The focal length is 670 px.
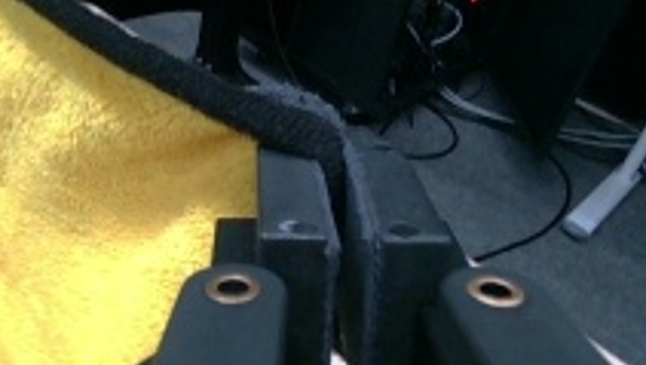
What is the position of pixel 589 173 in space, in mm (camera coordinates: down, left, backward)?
(-33, -819, -2158)

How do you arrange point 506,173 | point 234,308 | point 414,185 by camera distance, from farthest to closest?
point 506,173
point 414,185
point 234,308

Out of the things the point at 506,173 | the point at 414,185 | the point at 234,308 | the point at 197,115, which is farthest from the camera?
the point at 506,173

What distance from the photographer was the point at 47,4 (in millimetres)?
109

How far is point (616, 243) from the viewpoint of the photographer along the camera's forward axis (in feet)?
6.268

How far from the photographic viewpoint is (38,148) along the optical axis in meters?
0.140

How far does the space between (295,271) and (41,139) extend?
0.084 metres

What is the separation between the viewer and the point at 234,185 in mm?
117

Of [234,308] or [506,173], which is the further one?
[506,173]

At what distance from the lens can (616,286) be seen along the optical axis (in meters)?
1.766

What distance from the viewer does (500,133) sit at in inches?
88.55

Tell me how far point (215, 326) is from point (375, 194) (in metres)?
0.030

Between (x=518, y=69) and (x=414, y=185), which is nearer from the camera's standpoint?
(x=414, y=185)

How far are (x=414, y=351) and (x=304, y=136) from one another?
35 mm

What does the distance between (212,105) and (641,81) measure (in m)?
2.312

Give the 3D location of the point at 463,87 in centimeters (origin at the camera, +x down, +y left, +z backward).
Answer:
(-33.5, -48.5, -236.6)

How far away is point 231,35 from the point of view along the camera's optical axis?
1.824 metres

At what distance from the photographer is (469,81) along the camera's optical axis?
2.405m

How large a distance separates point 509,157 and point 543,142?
21.8cm

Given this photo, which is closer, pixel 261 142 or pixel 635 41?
pixel 261 142

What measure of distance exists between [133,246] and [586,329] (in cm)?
164.5

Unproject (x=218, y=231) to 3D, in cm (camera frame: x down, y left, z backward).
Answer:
(0.7, 1.4, -9.2)

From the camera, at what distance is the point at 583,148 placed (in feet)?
7.410
